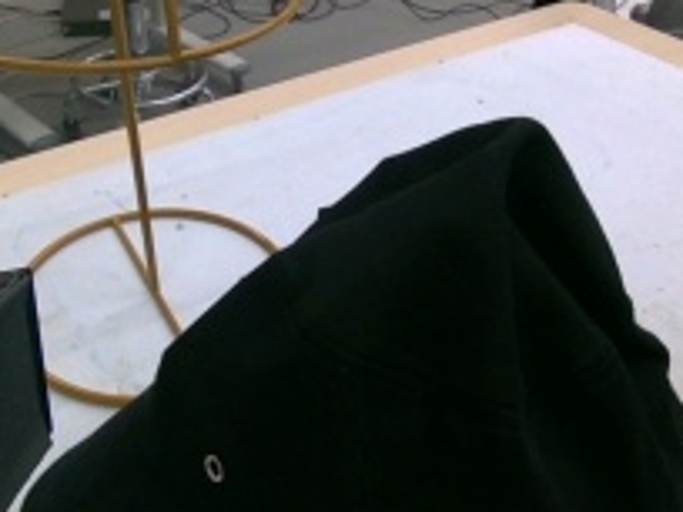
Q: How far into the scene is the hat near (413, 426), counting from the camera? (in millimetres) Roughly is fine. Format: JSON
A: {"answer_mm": 190}
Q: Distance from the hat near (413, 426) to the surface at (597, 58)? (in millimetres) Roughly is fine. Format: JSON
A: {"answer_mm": 614}
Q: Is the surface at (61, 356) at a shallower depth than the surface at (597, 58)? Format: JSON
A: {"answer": true}
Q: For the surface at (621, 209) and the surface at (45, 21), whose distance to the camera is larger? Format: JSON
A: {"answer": "surface at (45, 21)"}
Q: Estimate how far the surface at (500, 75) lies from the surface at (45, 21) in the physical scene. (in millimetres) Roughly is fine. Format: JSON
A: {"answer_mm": 1995}
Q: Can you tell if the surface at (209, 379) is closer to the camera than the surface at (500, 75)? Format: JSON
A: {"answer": true}
